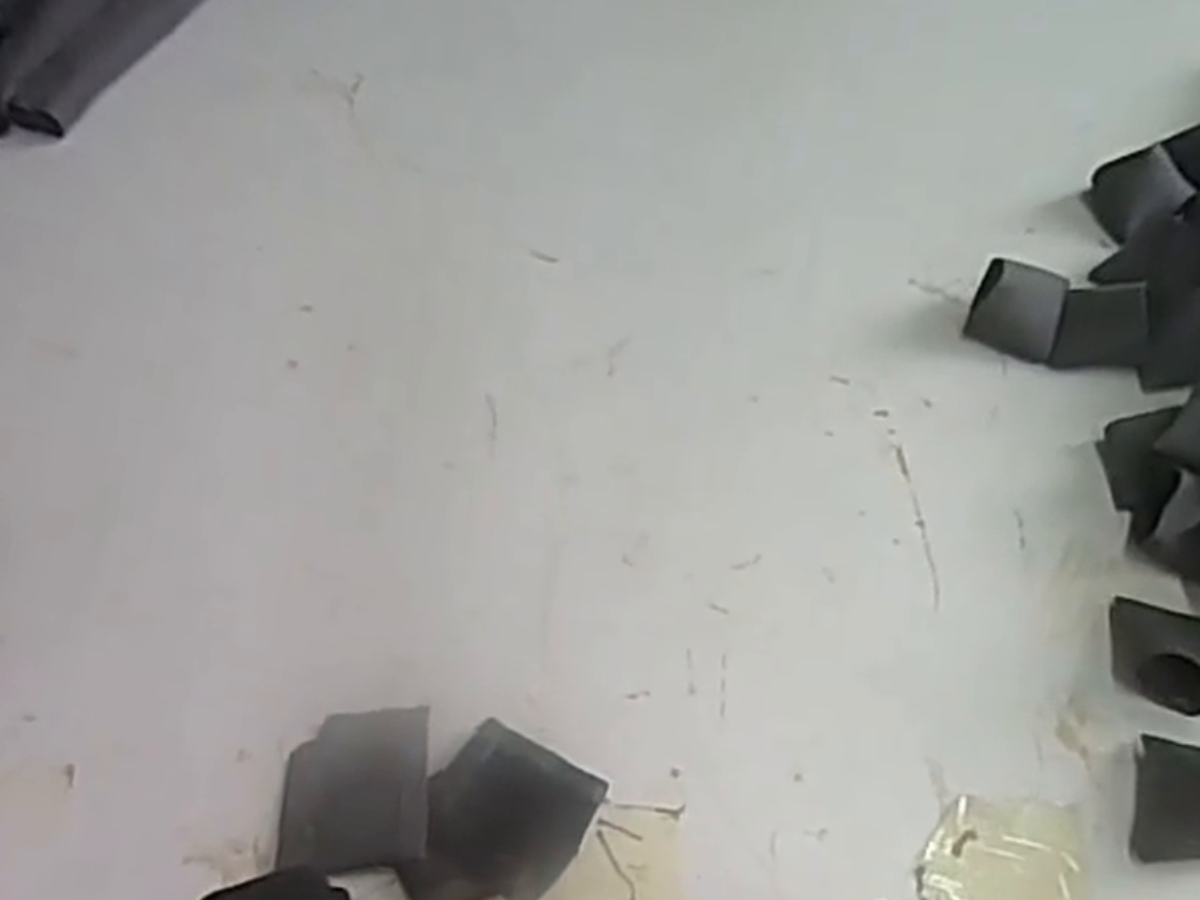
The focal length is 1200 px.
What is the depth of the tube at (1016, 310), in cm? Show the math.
Edge pixels: (1033, 265), (1003, 354)
Actual size: about 3.9 cm
Apparent size = sqrt((1033 - 1003)^2 + (354 - 265)^2) = 94 px
Distance = focal length * actual size / apparent size = 1200 * 3.9 / 94 = 49.8 cm
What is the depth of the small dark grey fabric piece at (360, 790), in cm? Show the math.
Edge pixels: (348, 713), (348, 873)
Actual size: about 5.3 cm
Apparent size = 873 - 713 = 160 px
Distance = focal length * actual size / apparent size = 1200 * 5.3 / 160 = 39.8 cm
